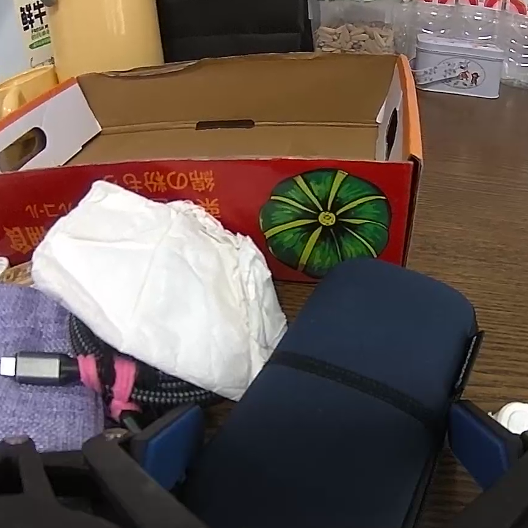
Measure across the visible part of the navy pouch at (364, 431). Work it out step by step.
True size: about 6.5 cm
Endpoints: (267, 364), (429, 477)
Size in pixels = sqrt((429 - 267)^2 + (477 - 364)^2) = 198 px
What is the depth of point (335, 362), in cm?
15.0
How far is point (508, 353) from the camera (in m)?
0.194
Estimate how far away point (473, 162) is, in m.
0.342
